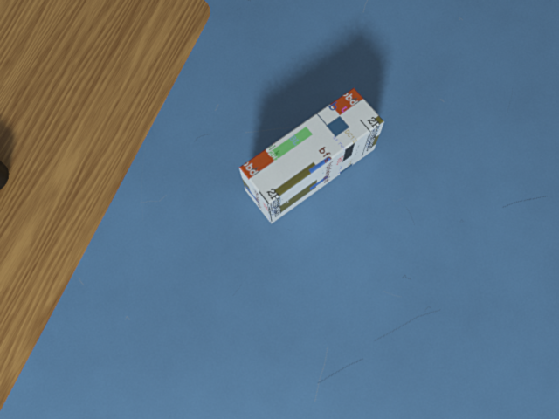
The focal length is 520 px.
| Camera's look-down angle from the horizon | 73 degrees |
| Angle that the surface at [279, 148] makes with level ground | 0 degrees |
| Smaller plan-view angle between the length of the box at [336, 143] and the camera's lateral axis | 37 degrees |
